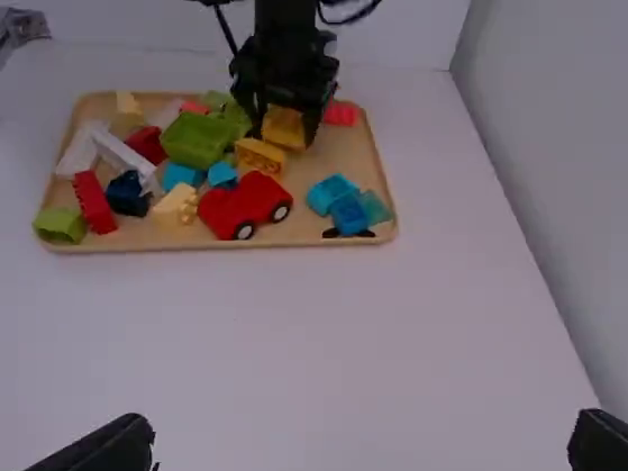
Prompt: Say whether the block at (x=322, y=193) is left of the gripper.
Response: Yes.

Prompt: Estimate the straight-line distance from the gripper tips to the red car.
Response: Distance from the claw tips to the red car is estimated at 40.2 centimeters.

Prompt: Measured only along the gripper's pointing direction, how far away from the fingertips is the block at (x=322, y=193)?
Response: The approach depth from the fingertips to the block at (x=322, y=193) is about 42.8 centimeters.

